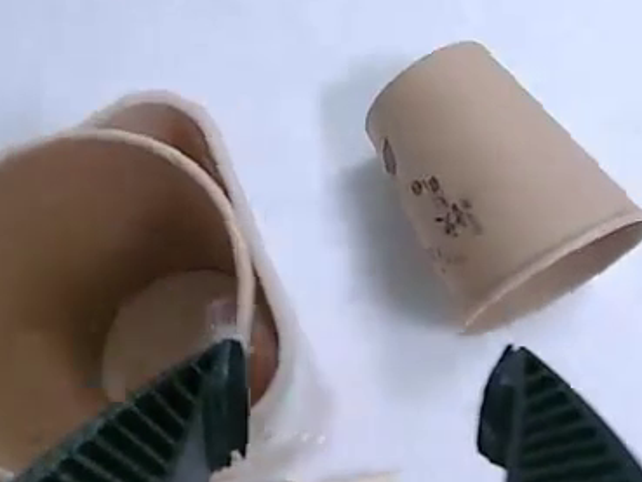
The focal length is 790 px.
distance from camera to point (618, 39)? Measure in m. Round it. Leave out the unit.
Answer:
0.34
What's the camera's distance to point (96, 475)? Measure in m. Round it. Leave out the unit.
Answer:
0.10
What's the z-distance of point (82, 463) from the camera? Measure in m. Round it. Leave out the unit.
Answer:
0.10
